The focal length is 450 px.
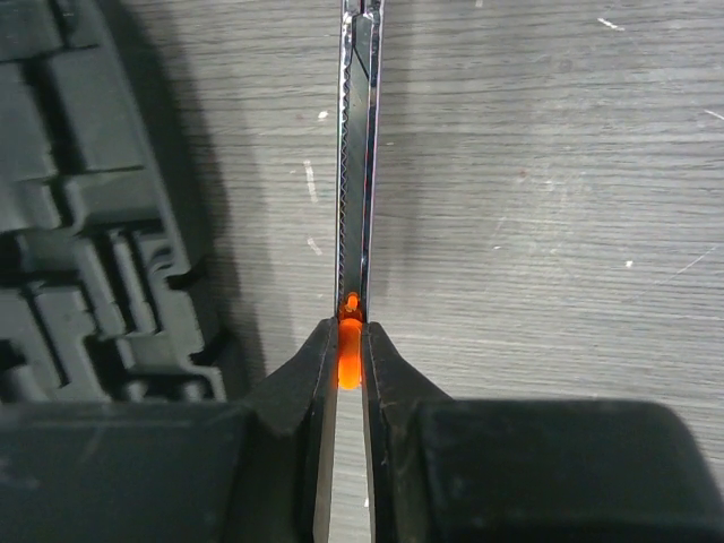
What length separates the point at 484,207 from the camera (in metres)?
0.164

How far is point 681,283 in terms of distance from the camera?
16.2 cm

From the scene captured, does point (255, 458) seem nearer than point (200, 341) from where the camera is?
Yes

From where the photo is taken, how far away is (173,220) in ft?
0.504

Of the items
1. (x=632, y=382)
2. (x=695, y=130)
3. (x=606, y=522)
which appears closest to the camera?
(x=606, y=522)

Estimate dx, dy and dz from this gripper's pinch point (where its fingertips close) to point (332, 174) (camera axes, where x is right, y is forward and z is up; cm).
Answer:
(-0.7, 2.0, 5.7)

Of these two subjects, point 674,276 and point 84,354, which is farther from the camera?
point 84,354

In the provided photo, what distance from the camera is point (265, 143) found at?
6.66 inches

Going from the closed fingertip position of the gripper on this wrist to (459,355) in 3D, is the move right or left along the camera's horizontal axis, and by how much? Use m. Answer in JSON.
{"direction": "right", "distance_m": 0.047}

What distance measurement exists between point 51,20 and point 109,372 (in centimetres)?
14.4

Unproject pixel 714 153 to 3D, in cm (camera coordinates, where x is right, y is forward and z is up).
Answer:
(11.7, 14.4, 4.0)

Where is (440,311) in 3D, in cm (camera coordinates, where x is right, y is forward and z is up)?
(3.5, 18.4, -1.4)

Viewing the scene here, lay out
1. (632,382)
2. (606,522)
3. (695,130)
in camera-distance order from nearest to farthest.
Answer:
(606,522) → (695,130) → (632,382)

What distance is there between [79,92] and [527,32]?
149mm

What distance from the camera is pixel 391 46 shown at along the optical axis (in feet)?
0.487

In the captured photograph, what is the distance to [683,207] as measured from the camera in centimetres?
15.2

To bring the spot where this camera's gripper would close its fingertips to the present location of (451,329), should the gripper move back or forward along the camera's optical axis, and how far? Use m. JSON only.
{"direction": "forward", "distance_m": 0.037}

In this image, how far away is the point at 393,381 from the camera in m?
0.090

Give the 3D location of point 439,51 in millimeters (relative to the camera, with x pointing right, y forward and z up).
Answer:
(28, 146, 75)

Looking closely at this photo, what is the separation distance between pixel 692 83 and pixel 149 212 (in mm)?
197

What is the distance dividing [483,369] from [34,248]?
20.7 cm

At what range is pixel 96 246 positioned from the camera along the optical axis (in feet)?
0.564

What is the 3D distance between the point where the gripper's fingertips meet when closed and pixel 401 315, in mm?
44

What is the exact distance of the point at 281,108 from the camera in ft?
0.534

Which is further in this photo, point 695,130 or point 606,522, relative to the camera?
point 695,130

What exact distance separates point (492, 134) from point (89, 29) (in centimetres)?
14.5

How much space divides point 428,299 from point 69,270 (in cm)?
15.8
